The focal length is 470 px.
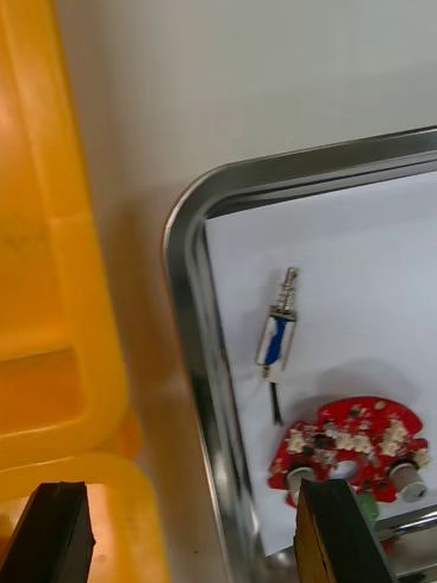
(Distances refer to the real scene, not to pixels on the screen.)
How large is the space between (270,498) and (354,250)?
15.4 cm

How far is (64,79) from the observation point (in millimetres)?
151

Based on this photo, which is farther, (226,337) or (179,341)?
(226,337)

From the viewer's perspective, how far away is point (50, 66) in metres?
0.148

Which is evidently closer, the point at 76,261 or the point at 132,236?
the point at 76,261

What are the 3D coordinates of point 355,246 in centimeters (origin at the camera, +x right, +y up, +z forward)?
(7.3, 2.4, 25.2)

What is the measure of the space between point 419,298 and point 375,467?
10.3 centimetres

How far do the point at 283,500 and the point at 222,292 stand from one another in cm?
13.6

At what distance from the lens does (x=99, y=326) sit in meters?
0.173

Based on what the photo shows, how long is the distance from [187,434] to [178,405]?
19mm

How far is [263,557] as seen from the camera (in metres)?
0.287

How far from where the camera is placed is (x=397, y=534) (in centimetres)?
29.8

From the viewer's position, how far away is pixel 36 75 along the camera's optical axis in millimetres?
148

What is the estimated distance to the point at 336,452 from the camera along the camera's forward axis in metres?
0.271

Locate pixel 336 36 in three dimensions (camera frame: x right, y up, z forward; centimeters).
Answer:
(5.8, 12.5, 22.5)

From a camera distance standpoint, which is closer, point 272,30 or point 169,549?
point 272,30

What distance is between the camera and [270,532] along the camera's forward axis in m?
0.291

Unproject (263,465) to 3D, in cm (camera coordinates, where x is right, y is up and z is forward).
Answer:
(2.6, -10.1, 27.7)

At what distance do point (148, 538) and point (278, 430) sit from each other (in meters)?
0.100

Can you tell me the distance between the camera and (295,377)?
266 millimetres

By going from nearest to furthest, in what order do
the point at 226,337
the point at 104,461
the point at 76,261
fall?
the point at 76,261
the point at 104,461
the point at 226,337

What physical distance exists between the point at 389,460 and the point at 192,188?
0.198m

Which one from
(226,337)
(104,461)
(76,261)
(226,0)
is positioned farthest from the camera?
(226,337)
